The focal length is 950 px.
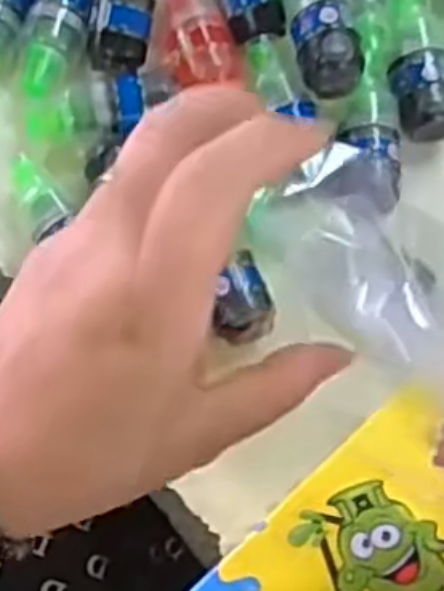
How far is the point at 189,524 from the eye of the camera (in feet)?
1.392

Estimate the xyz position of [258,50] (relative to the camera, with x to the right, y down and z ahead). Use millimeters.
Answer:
(17, -118, 483)

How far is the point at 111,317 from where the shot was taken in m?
0.256

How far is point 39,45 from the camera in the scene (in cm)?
47.1

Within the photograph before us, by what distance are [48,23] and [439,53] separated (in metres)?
0.191

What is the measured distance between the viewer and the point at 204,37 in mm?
477

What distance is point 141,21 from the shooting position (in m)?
0.479

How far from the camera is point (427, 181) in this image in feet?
1.593

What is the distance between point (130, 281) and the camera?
255 millimetres

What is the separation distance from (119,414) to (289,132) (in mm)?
89

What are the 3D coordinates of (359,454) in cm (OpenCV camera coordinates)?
(5.1, 5.9, 34.9)

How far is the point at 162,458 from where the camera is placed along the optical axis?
0.274m

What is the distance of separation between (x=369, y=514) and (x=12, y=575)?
0.199m

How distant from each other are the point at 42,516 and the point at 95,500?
0.054 ft

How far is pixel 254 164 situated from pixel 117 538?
0.277m

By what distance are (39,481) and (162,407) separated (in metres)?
0.042

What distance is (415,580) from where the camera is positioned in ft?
1.023

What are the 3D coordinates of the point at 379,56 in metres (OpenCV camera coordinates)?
(0.076, -0.115, 0.488)
